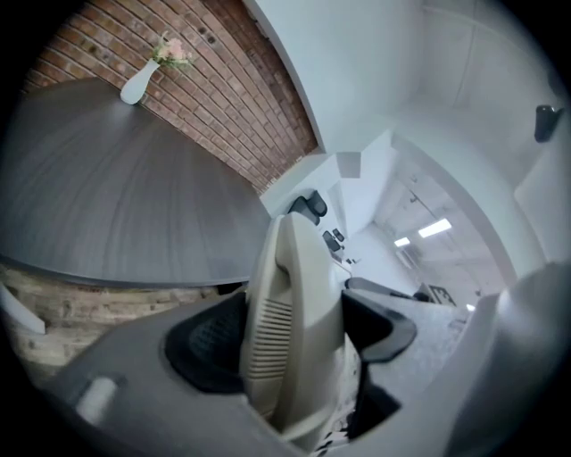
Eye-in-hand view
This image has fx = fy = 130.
> What is the range offset of the surface at (412, 192) behind the surface at (270, 112)?
64.4 inches.
> Is the surface at (195, 240) more in the foreground than the surface at (310, 193)?
Yes.
> At what distance from the camera does the surface at (169, 194) appear?
11.4 inches.
> Estimate the distance between the camera and the surface at (268, 187).
51.5 inches.
> Find the real distance, not the image one, between the surface at (217, 253) and the surface at (195, 240).
2.5 inches.
> Give me the direct distance from the surface at (310, 193) to the surface at (169, 194).
49.7 inches.
> what is distance of the surface at (217, 253) to the camera
12.6 inches.
